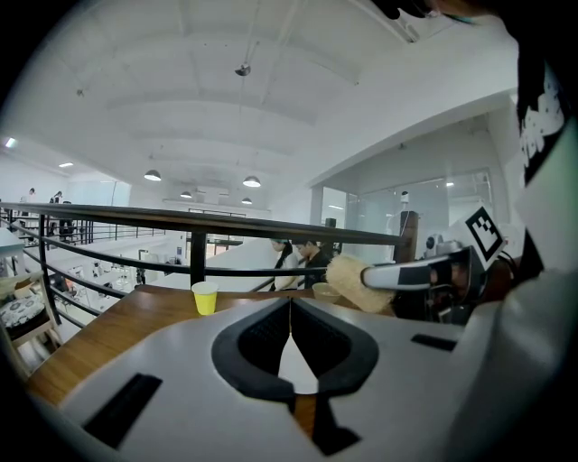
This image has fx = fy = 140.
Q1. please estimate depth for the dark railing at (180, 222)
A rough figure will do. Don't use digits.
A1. Forty-five centimetres

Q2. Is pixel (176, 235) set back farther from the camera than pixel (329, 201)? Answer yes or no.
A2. Yes

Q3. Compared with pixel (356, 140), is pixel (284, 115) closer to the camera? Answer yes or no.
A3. No

